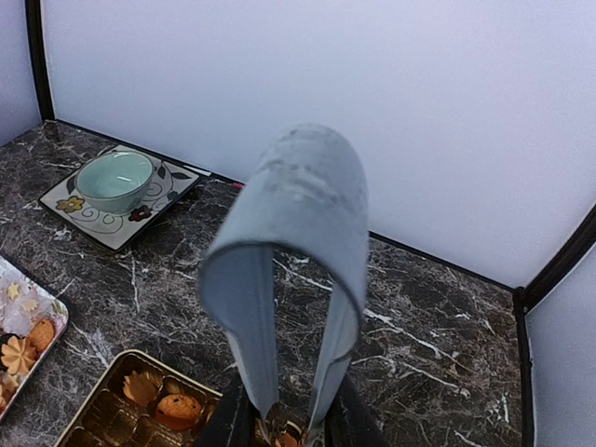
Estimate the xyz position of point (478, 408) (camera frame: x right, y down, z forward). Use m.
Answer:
(0.236, 0.230, 0.305)

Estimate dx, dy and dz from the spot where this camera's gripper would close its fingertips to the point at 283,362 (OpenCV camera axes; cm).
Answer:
(-0.7, 10.0, 23.5)

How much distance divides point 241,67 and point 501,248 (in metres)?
0.516

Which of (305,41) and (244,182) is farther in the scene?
(244,182)

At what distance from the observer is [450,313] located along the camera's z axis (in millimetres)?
415

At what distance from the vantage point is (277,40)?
0.401 meters

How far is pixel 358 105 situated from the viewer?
42.0cm

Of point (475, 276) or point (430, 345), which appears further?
point (475, 276)

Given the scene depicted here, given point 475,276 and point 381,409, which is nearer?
point 381,409

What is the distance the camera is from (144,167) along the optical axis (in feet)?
1.424

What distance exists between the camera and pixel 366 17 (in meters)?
0.343

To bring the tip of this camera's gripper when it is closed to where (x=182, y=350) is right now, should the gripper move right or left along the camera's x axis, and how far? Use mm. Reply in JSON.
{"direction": "left", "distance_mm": 116}

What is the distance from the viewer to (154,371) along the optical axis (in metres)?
0.249

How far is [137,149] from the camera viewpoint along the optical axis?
1.902ft

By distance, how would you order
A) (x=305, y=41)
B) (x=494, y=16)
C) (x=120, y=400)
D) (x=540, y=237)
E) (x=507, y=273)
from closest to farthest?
(x=120, y=400), (x=494, y=16), (x=305, y=41), (x=540, y=237), (x=507, y=273)

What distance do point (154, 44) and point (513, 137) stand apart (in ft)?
1.936

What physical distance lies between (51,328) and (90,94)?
1.743 ft

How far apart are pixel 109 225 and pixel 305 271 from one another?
28.9 centimetres

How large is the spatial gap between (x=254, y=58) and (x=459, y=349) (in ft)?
1.662

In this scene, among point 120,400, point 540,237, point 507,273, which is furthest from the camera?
point 507,273

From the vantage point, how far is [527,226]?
42.0 cm

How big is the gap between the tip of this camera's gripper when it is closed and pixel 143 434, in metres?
0.206

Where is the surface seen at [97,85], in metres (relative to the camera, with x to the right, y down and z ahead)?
(-0.412, -0.299, 0.555)

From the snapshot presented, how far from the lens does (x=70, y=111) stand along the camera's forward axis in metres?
0.633

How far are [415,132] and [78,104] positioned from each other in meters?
0.724

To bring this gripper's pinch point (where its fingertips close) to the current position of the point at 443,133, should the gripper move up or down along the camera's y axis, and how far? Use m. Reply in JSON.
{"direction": "up", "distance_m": 0.178}

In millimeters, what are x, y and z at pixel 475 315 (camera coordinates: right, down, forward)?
(285, 139, 418)
